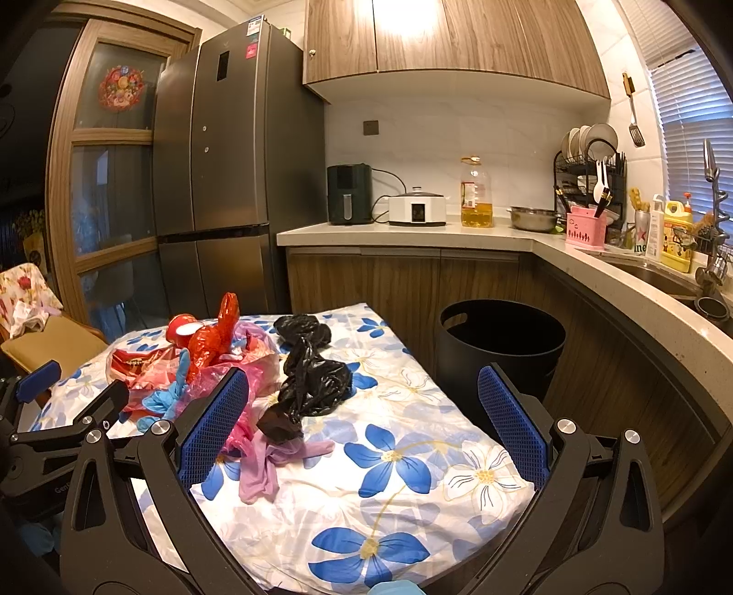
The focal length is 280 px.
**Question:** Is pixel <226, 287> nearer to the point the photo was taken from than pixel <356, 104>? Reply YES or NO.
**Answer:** YES.

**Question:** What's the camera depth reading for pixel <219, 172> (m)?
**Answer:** 0.919

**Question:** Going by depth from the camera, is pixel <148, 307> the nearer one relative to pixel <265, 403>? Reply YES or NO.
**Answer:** NO.

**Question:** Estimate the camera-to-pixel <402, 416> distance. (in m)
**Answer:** 0.325

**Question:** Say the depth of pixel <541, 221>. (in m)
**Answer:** 1.068

